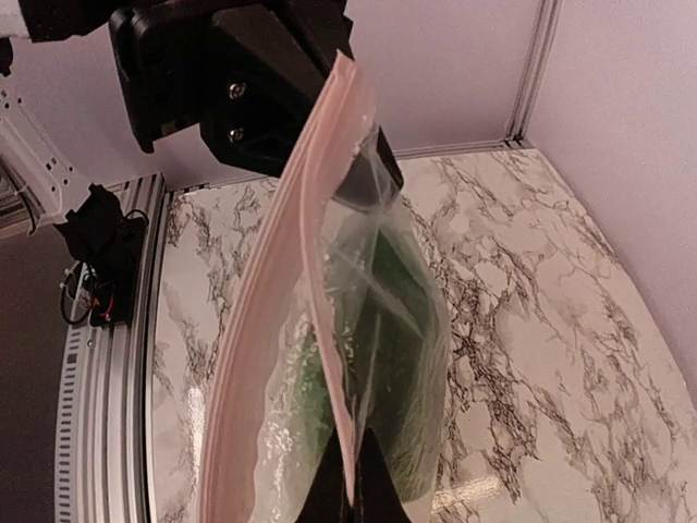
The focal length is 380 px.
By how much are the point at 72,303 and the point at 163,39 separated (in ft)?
1.77

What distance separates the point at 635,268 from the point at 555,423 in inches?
11.84

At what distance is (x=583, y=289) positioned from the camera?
0.46 metres

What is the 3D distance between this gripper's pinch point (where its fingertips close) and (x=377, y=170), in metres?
0.08

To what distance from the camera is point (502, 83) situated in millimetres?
630

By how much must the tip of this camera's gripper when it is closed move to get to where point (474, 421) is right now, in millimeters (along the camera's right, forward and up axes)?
(147, 276, -127)

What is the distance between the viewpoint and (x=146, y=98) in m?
0.11

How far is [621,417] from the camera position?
0.35 meters

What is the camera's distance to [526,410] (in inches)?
14.57

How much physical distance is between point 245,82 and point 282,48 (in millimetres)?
18

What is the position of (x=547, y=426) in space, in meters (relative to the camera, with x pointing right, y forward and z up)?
(0.238, 0.356, -0.192)

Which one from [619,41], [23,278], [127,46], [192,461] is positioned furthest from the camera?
[23,278]

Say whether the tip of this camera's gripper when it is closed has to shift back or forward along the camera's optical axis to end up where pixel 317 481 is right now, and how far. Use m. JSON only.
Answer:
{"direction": "back", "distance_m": 0.023}

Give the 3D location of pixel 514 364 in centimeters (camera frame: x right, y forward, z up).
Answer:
(21.0, 40.6, -12.7)

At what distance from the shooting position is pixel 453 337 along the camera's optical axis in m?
0.43

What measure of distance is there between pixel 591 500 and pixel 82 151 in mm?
938

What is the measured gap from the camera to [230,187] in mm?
614

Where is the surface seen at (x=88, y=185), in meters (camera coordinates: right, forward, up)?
(-0.312, 0.390, 0.091)

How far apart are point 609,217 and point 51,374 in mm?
894

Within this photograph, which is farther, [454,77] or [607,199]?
[454,77]

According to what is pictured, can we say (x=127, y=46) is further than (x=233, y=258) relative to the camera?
No

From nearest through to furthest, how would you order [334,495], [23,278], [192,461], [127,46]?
[334,495]
[127,46]
[192,461]
[23,278]

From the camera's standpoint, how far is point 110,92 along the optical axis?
50.3 centimetres

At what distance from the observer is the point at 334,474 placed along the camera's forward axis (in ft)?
0.24

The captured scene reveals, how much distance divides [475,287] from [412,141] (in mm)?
357

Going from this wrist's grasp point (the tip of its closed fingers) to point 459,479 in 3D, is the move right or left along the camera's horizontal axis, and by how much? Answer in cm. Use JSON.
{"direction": "right", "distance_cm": 12.3}

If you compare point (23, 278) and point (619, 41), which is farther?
point (23, 278)
